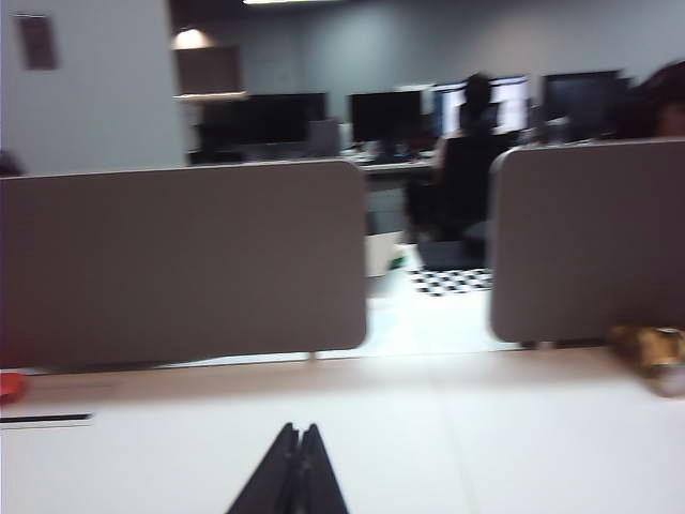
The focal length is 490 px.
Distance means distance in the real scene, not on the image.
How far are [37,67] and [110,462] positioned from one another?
2.060 metres

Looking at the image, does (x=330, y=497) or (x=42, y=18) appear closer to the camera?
(x=330, y=497)

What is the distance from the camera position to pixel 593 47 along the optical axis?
13.591 feet

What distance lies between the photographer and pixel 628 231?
75.7cm

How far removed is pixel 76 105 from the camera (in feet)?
7.152

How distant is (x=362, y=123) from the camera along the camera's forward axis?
3781 millimetres

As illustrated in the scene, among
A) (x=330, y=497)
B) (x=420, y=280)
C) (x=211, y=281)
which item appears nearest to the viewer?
(x=330, y=497)

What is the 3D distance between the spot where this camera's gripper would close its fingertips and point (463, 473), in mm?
542

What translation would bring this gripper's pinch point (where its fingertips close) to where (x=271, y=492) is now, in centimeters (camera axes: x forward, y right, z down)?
(-1.7, -0.4, 0.1)

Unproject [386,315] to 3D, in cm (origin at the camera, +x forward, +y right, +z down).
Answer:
(101.3, 8.0, 12.5)

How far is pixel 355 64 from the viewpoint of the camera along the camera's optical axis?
4463mm

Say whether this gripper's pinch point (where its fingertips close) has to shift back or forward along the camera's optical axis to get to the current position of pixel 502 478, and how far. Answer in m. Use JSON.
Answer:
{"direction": "forward", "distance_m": 0.466}

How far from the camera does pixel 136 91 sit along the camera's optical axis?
2276mm

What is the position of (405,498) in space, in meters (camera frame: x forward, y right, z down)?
(0.541, 0.062, 0.269)

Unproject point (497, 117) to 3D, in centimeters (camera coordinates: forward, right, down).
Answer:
(293.3, 89.2, -83.0)

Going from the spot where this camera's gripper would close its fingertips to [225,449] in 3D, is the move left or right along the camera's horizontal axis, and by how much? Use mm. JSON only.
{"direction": "left", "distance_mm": 152}

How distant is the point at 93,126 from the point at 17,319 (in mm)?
1705

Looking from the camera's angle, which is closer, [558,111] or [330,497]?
[330,497]

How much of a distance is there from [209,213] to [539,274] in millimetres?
532

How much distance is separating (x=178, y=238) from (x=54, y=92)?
1.838 metres

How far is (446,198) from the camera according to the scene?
2975 mm

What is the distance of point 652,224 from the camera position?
0.752 meters

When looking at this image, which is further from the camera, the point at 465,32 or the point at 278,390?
the point at 465,32

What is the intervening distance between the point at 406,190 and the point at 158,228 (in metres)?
2.843

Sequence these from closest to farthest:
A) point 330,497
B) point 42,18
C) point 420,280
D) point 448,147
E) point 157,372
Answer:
point 330,497 < point 157,372 < point 420,280 < point 42,18 < point 448,147

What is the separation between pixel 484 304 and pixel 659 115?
103.6cm

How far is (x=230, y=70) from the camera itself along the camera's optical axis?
14.589 ft
